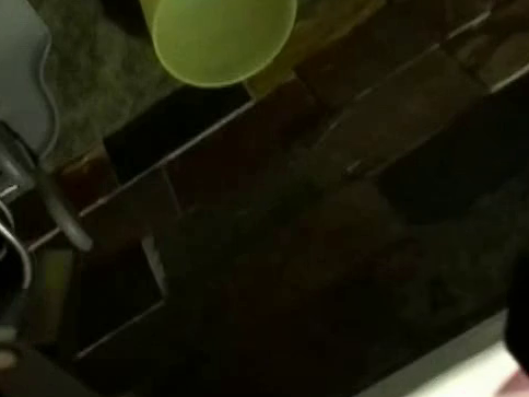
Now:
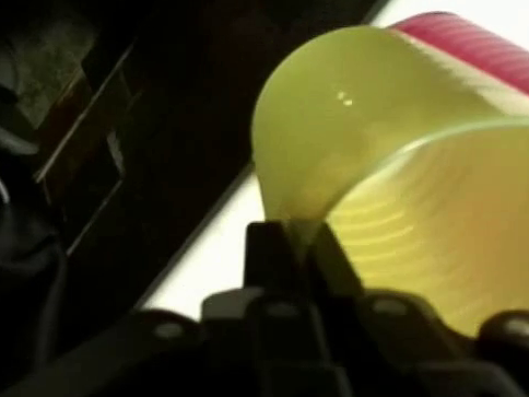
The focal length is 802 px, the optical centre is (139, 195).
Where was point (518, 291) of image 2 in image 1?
out of view
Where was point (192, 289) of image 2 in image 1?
out of view
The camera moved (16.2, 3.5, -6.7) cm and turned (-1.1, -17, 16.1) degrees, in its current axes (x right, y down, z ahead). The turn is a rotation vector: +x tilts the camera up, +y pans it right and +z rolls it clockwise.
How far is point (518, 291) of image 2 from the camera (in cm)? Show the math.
Same point in image 1: out of view, so can't triangulate
Estimated depth ≈ 18.1 cm
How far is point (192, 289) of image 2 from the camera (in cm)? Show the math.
Same point in image 1: out of view, so can't triangulate
Estimated depth ≈ 36.8 cm
